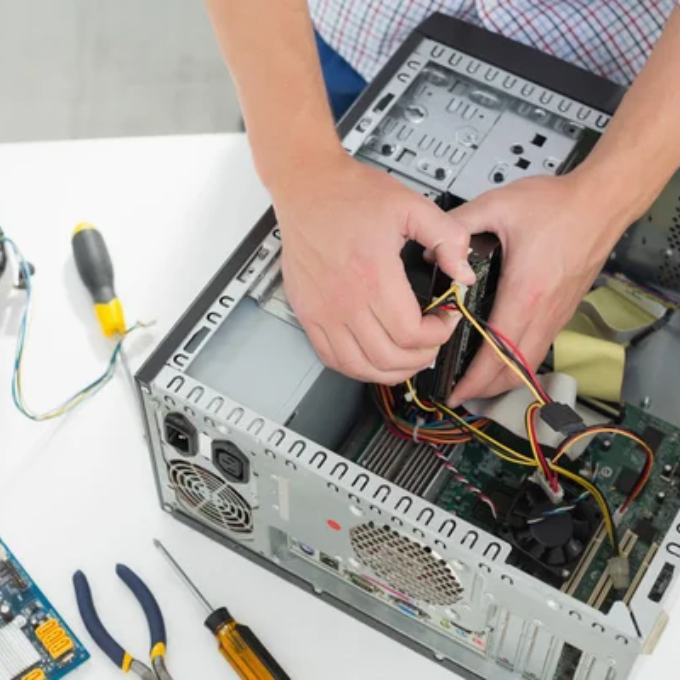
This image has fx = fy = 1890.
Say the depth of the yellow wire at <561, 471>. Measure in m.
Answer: 1.328 m.
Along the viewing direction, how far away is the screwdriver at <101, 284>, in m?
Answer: 1.529 m.
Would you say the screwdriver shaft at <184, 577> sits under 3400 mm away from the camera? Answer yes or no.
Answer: Yes.
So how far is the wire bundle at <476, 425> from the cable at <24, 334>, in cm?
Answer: 38.6 cm.
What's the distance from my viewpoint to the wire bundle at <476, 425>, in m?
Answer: 1.382 m.
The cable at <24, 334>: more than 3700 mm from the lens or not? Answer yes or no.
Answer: No.
